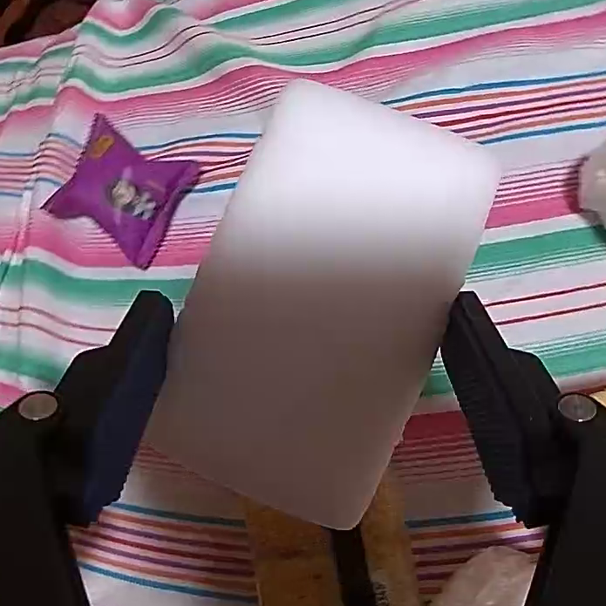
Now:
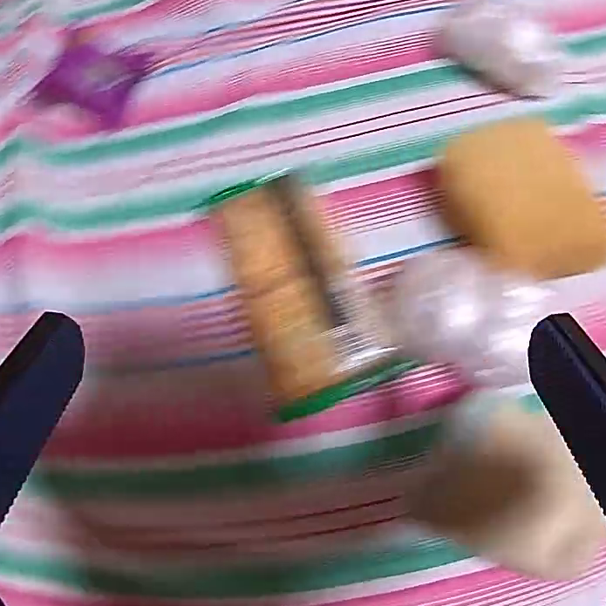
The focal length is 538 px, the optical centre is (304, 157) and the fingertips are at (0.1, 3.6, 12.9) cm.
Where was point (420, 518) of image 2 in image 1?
out of view
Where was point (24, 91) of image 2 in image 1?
[47, 195]
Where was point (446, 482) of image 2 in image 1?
out of view
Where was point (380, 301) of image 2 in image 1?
[418, 601]
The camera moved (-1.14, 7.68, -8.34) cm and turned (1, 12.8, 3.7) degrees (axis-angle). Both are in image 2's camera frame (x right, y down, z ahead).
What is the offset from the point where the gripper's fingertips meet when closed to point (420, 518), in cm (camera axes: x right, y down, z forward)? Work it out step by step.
Same point in image 1: out of view, so can't triangulate
Estimated depth ≈ 14.3 cm
Right of the camera ≈ 3.8 cm
Down from the camera ≈ 11.7 cm
From the fingertips = (right, down, depth) - fingertips = (3.8, 11.7, 14.3) - (0.1, 3.6, 12.9) = (3.7, 8.1, 1.4) cm
Would the fingertips close on that exact spot? no
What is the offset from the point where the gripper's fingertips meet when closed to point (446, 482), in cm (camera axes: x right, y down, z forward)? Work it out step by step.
Same point in image 1: out of view, so can't triangulate
Estimated depth ≈ 14.4 cm
Right of the camera ≈ 4.5 cm
Down from the camera ≈ 10.3 cm
From the fingertips = (right, down, depth) - fingertips = (4.5, 10.3, 14.4) - (0.1, 3.6, 12.9) = (4.4, 6.7, 1.5) cm
Would the fingertips close on that exact spot? no
